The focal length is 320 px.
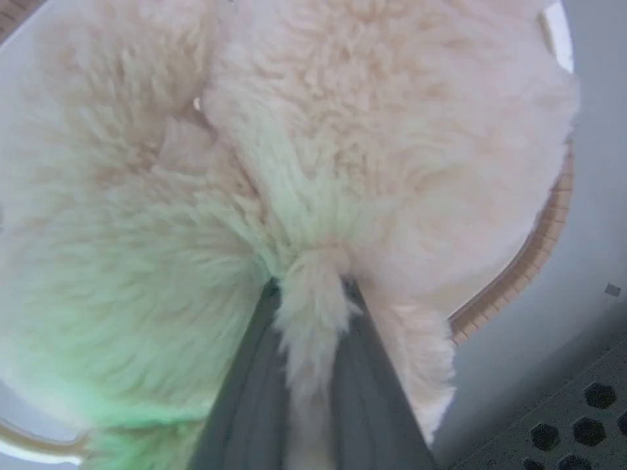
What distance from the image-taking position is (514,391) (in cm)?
33.6

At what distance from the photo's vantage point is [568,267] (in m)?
0.316

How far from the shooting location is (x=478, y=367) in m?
0.331

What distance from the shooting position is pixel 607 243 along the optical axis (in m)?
0.311

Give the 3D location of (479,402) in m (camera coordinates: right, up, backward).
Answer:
(0.177, -0.181, -0.339)

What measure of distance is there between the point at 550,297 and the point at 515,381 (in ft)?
0.318

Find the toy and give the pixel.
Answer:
(365,131)

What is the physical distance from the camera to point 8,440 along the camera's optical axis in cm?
14.3

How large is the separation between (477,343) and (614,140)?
24.2cm

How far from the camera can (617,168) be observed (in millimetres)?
296

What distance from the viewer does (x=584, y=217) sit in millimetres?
306

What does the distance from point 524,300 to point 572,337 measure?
7.1 centimetres

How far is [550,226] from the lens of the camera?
14.3 centimetres

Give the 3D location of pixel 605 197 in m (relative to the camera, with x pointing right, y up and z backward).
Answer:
(0.290, 0.037, -0.302)
